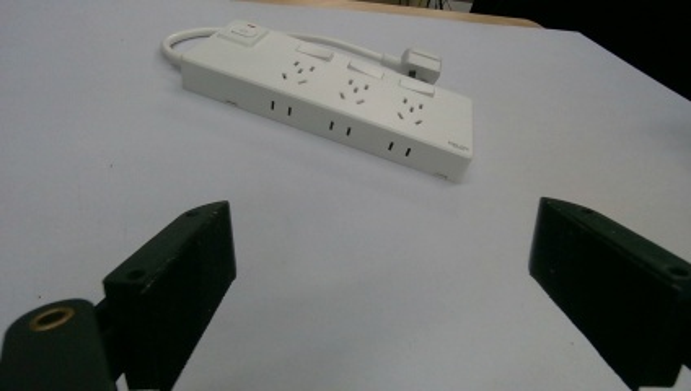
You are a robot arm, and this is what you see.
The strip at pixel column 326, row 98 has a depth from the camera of 0.247 m.
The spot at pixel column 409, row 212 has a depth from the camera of 0.224 m.
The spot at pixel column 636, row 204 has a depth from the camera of 0.289 m.
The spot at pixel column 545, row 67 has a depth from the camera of 0.464 m.
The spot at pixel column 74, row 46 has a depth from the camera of 0.264 m.
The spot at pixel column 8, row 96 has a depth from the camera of 0.214 m.
